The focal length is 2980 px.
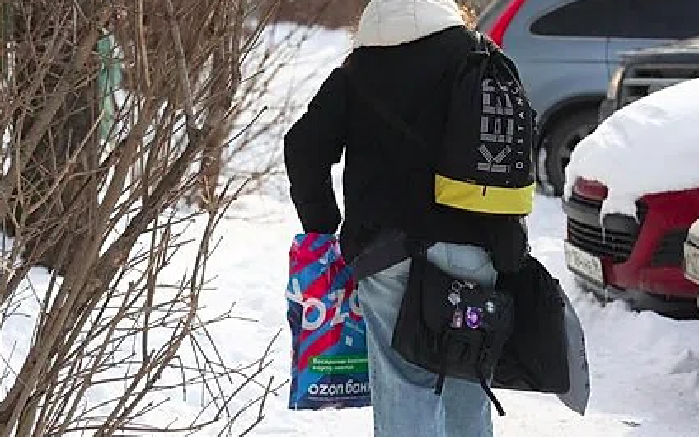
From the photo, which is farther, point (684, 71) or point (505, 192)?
point (684, 71)

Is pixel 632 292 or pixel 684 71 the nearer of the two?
pixel 632 292

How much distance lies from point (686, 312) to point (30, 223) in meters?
7.21

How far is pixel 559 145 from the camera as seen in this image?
79.3 ft

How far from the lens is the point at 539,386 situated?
8.09 metres

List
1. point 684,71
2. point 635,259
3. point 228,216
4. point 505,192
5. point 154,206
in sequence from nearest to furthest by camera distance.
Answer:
point 154,206
point 505,192
point 635,259
point 684,71
point 228,216

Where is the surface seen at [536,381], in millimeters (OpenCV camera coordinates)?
(506, 442, 8073)

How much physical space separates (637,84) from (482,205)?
1157cm

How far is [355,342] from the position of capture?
27.3 ft

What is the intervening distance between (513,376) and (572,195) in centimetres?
686

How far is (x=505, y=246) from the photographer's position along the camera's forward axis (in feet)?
25.6

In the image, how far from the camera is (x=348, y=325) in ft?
27.2

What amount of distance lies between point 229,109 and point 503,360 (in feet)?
6.16

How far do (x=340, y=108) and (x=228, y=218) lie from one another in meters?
14.4

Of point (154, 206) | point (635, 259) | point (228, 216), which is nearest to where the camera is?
point (154, 206)

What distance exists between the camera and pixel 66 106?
8246 millimetres

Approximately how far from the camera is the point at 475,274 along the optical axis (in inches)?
311

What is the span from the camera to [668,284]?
13468 mm

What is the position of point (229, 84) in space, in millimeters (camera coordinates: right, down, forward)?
(-266, -297, 6620)

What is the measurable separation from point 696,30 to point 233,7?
1772 centimetres

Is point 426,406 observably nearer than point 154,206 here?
No

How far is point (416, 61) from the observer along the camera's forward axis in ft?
25.8

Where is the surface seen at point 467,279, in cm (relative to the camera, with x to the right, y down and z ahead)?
(31, 16, 787)
